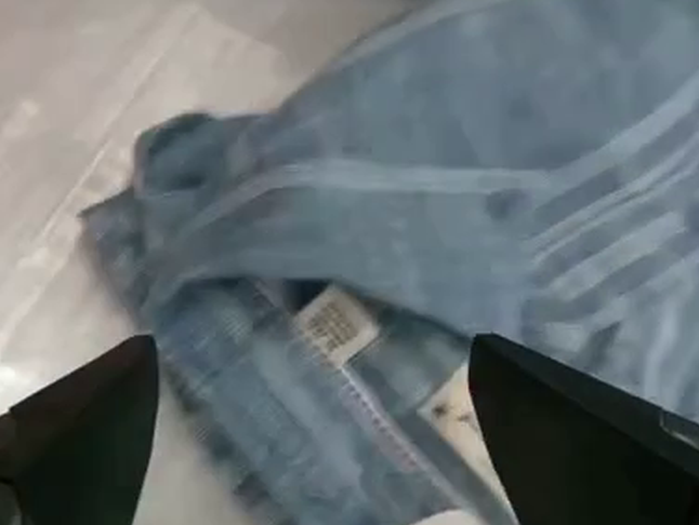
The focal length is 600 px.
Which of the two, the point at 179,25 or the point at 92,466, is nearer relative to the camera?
the point at 92,466

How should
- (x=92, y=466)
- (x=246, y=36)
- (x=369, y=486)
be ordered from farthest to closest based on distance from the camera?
(x=246, y=36)
(x=369, y=486)
(x=92, y=466)

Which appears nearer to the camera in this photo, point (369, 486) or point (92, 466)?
point (92, 466)

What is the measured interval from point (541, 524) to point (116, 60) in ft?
0.661

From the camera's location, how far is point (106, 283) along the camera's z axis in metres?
0.184

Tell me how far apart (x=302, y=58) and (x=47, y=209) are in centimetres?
12.4

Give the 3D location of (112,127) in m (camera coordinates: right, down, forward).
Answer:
(-0.084, -0.048, 0.203)

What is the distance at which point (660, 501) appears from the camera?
0.068 meters

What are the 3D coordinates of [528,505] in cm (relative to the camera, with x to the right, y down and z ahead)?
(2.6, 3.5, 9.2)

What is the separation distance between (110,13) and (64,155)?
64 mm

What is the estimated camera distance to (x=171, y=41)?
0.742 ft

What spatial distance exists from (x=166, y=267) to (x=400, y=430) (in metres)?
0.084

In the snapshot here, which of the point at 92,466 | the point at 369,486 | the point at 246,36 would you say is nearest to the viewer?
the point at 92,466

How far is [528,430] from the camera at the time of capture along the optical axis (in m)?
0.092

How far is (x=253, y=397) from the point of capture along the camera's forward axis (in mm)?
173

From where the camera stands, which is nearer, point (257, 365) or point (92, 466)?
point (92, 466)

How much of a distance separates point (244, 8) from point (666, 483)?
9.26 inches

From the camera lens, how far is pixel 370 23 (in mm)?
277

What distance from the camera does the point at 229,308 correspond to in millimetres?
179

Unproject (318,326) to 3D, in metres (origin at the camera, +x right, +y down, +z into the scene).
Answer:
(-0.010, 0.019, 0.183)

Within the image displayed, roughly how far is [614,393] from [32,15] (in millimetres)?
218

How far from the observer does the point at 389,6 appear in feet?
0.938

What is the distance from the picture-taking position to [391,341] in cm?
18.6
